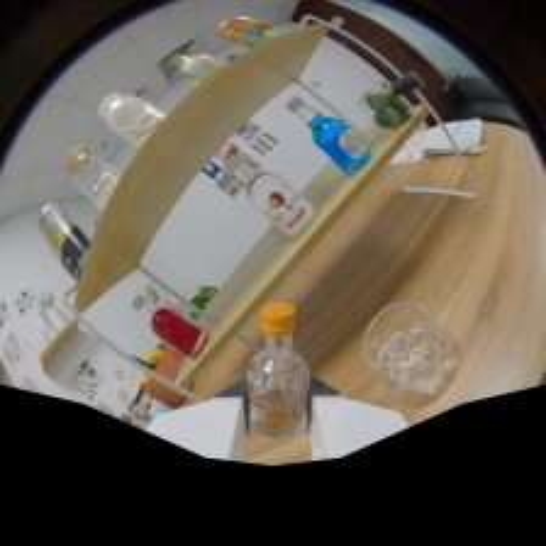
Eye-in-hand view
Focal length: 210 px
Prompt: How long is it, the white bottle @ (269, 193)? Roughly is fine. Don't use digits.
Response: six centimetres

